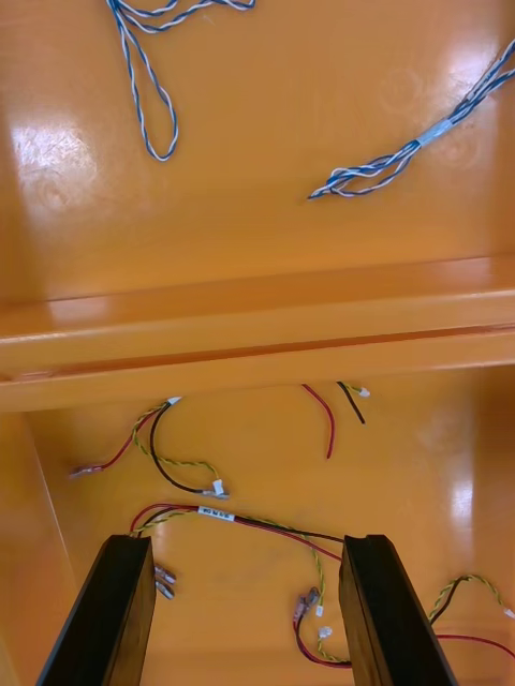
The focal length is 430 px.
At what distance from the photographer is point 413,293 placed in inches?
6.90

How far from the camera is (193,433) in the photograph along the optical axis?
0.26 m

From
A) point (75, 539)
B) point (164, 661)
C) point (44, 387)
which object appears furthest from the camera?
point (164, 661)

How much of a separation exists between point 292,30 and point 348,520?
0.27 meters

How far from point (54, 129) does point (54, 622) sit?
29.4cm

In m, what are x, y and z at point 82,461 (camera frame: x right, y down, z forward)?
(-0.104, 0.075, 0.264)

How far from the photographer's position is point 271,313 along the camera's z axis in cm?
17.2

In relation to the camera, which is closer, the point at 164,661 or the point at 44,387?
the point at 44,387

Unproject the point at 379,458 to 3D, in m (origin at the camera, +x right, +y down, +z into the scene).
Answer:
(0.080, 0.070, 0.257)

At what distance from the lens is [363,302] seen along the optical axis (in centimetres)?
17.0

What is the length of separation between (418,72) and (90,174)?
16.9cm

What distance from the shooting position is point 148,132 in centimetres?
21.0

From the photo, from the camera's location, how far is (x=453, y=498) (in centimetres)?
26.4

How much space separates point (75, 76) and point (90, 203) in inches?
2.33

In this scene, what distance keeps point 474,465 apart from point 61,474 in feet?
0.84

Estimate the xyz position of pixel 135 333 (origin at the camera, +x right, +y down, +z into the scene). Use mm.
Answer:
(-47, -4, 175)

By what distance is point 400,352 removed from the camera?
0.17m

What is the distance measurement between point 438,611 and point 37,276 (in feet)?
1.11

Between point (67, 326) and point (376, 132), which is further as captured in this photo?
point (376, 132)

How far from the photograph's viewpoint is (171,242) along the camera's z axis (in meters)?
0.23

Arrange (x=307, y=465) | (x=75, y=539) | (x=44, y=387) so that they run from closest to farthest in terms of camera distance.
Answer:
1. (x=44, y=387)
2. (x=307, y=465)
3. (x=75, y=539)

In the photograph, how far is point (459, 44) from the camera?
195 mm

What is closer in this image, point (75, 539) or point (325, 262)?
point (325, 262)
